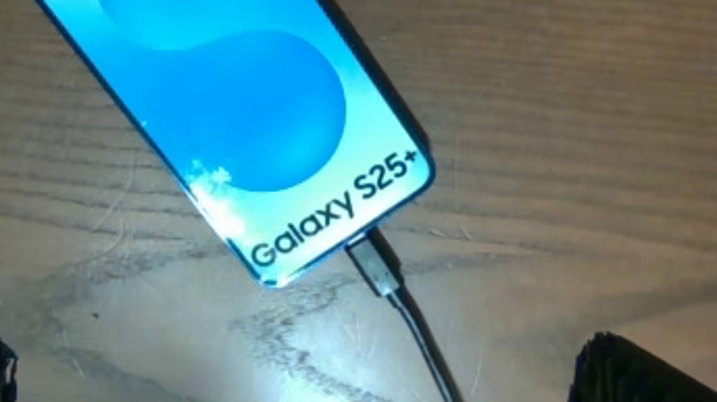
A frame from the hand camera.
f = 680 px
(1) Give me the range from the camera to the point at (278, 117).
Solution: 22.3 centimetres
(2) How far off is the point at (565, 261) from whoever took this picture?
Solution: 26.4 centimetres
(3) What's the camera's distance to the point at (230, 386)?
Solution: 26.3 centimetres
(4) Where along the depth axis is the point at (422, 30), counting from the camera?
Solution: 23.0 centimetres
